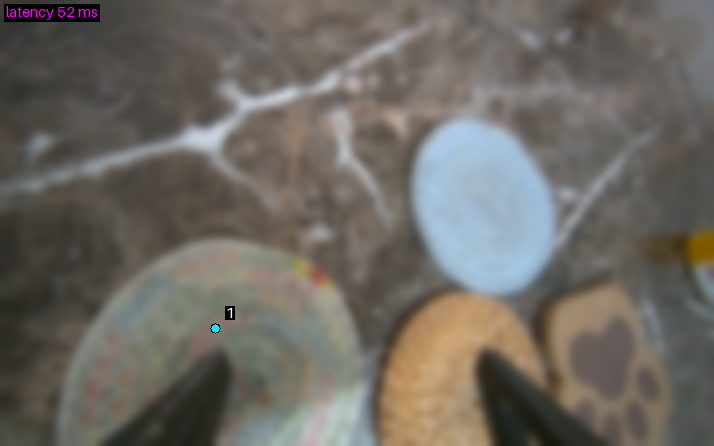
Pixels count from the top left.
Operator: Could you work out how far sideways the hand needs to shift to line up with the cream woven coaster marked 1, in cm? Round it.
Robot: Left by 6 centimetres.
